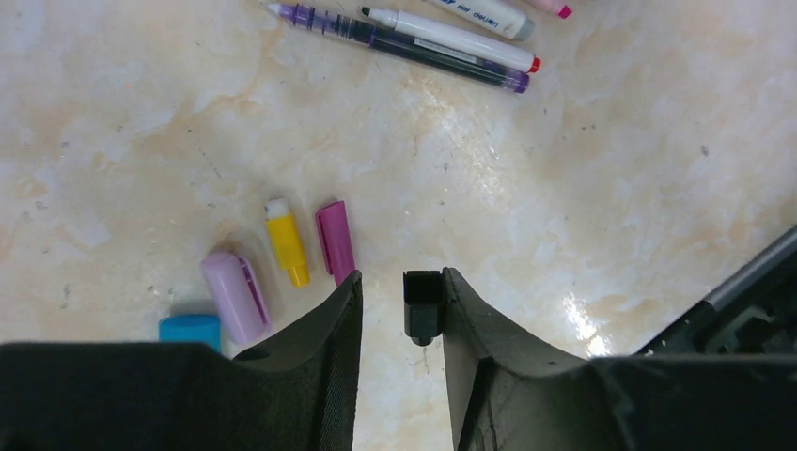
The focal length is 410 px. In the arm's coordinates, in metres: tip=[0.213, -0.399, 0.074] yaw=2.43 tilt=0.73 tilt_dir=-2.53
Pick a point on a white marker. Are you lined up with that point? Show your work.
White marker: pixel (399, 21)
Spot straight below the gripper: (405, 278)
Gap right in the image ≈ 0.007 m
Gap up in the image ≈ 0.102 m
Image right, in the arm's axes = (cos(yaw), sin(yaw)) = (cos(2.43), sin(2.43)) = (-0.757, 0.653)
Image up, in the arm's axes = (-sin(yaw), cos(yaw)) = (-0.653, -0.757)
Move = gap right × image right + gap up × image up = 0.007 × (-0.757, 0.653) + 0.102 × (-0.653, -0.757) = (-0.072, -0.073) m
Target = tip + move = (0.213, -0.399) + (-0.072, -0.073) = (0.141, -0.472) m
Distance to move = √((-0.072)² + (-0.073)²) = 0.103 m
Lined up (within 0.02 m)? 0.103 ≥ 0.02, so no
